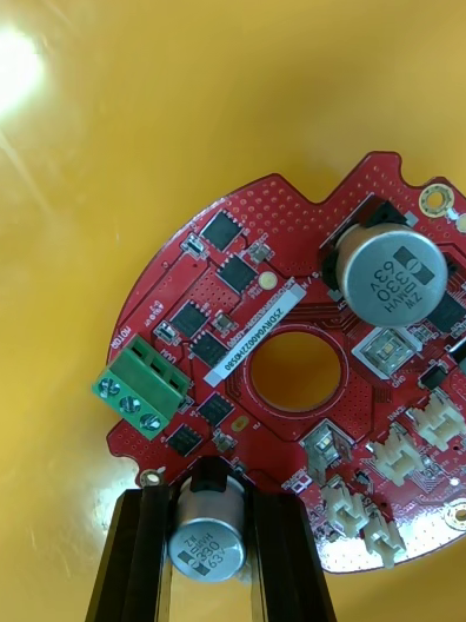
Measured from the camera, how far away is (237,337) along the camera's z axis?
10.0cm

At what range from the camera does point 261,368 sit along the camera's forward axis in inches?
4.07

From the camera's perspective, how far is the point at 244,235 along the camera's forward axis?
0.09 m

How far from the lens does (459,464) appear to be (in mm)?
110

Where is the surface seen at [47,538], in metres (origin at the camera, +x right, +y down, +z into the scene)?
(-0.049, 0.060, 0.122)

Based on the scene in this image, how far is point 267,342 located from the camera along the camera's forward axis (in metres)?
0.10

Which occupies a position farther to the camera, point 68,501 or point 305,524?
point 68,501

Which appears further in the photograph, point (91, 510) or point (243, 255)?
point (91, 510)

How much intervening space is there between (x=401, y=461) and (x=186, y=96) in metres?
0.09

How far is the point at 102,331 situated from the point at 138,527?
0.04m

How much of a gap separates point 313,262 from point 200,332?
1.09 inches

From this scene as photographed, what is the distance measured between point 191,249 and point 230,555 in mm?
62

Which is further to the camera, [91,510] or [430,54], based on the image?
[91,510]

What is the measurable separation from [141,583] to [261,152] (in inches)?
3.36

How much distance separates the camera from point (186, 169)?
0.10 m

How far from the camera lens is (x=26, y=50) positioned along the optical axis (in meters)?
0.08

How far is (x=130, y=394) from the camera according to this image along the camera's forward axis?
9.1 cm

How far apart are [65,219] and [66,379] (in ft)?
0.12

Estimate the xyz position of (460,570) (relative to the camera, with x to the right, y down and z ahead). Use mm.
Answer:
(76, 87, 161)

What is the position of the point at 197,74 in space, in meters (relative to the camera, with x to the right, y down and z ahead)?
(-0.007, -0.048, 0.090)

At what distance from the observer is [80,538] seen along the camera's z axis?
0.12 m
